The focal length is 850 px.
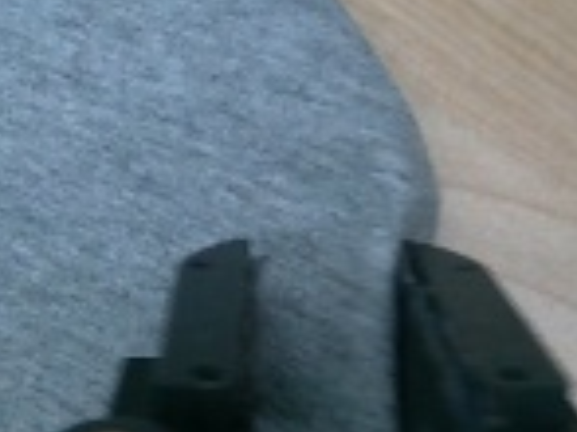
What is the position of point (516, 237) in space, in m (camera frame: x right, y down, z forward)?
(0.031, 0.003, 0.117)

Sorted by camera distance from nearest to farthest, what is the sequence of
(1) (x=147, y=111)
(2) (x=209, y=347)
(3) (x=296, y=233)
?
(2) (x=209, y=347) → (3) (x=296, y=233) → (1) (x=147, y=111)

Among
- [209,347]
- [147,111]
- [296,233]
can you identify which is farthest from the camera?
[147,111]

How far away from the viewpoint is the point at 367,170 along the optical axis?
0.330 feet

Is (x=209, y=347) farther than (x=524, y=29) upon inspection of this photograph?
No

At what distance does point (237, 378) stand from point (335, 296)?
0.03 m

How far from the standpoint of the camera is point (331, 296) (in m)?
0.10

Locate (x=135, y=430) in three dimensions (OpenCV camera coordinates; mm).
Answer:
(-13, 18, 69)

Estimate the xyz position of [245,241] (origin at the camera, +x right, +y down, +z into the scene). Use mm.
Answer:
(-5, 3, 97)

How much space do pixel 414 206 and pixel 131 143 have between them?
0.04 metres

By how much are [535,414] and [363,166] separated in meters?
0.04

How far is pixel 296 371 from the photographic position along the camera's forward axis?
9.4 centimetres

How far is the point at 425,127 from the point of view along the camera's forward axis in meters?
0.12

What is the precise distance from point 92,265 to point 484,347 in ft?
0.15

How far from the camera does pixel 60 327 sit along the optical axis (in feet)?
0.32

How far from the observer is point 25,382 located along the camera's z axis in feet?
0.31

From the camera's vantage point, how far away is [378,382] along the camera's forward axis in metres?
0.09

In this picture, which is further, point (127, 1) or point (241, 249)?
point (127, 1)

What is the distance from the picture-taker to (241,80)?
0.391ft

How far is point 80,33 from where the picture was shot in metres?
0.12

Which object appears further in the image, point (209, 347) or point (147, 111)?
point (147, 111)

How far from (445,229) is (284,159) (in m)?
0.03

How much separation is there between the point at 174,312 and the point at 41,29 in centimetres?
5.9
